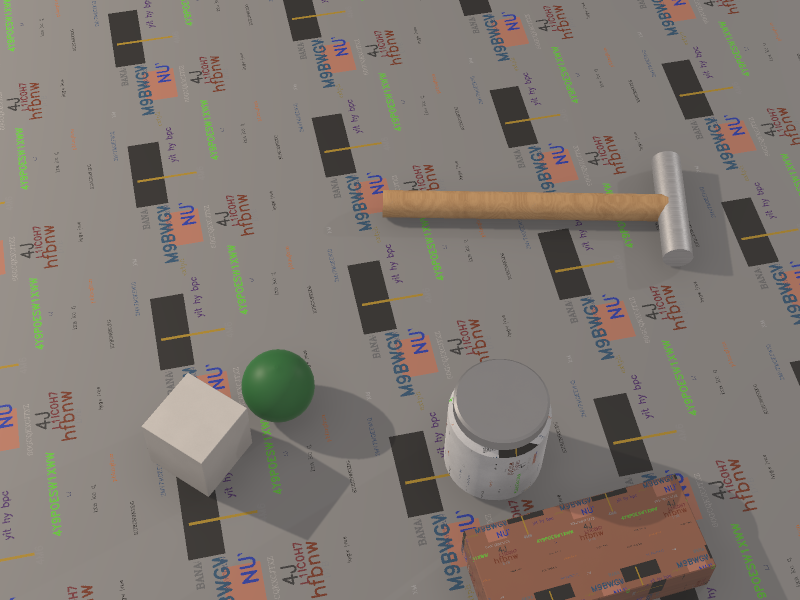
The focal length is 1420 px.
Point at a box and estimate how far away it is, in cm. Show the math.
Position in the image: (593, 548)
Edge pixels: (474, 587), (698, 527)
Span in pixels = √((698 - 474)² + (587 - 527)²) = 232 px
Actual span ≈ 17.7 cm
Distance = focal length × actual span / span in pixels = 1420 × 17.7 / 232 = 108.3 cm
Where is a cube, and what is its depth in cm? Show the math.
Position in the image: (197, 434)
Edge pixels: (161, 404), (235, 463)
Span in pixels = √((235 - 161)² + (463 - 404)²) = 95 px
Actual span ≈ 7.9 cm
Distance = focal length × actual span / span in pixels = 1420 × 7.9 / 95 = 118.1 cm
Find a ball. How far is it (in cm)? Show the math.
Position in the image: (278, 385)
Edge pixels: (252, 411), (304, 360)
Span in pixels = √((304 - 252)² + (411 - 360)²) = 73 px
Actual span ≈ 5.8 cm
Distance = focal length × actual span / span in pixels = 1420 × 5.8 / 73 = 112.8 cm
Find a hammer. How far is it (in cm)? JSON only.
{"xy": [566, 206], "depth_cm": 126.6}
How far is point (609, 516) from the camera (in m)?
1.08
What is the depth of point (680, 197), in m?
1.27
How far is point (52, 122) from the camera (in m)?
1.34
